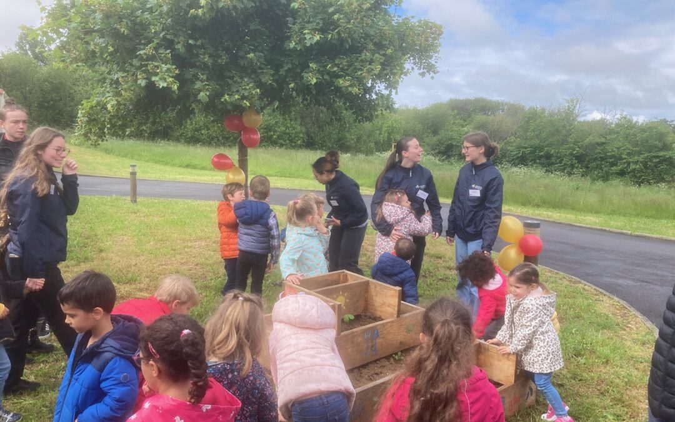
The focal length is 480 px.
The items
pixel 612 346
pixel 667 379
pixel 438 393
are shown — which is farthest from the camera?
pixel 612 346

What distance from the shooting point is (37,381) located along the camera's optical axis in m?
4.15

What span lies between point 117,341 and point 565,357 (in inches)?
176

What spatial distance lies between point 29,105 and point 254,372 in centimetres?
4647

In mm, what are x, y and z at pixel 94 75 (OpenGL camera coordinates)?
(-2683, 1495, -5305)

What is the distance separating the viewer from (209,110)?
580 cm

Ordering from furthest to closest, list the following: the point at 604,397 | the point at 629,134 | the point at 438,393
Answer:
the point at 629,134, the point at 604,397, the point at 438,393

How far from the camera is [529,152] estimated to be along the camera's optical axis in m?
39.4

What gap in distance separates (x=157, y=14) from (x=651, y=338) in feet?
22.0

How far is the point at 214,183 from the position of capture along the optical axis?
2011cm

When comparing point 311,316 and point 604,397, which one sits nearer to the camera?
point 311,316

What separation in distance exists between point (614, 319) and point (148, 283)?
646cm

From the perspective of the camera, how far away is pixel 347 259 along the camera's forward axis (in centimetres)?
593

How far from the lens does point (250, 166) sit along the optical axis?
2680 centimetres

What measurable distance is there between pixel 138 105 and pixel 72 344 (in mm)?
2635

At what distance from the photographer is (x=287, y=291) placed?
14.3 feet

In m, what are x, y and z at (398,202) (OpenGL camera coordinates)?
(0.71, 0.10, -5.63)

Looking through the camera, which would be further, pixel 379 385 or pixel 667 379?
pixel 379 385

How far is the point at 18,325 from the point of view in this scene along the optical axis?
3.91 metres

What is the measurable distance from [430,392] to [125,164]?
27.2m

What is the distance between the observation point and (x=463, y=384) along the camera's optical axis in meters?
2.28

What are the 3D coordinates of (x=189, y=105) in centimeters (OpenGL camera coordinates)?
(-169, 120, -546)

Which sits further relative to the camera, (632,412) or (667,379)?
(632,412)
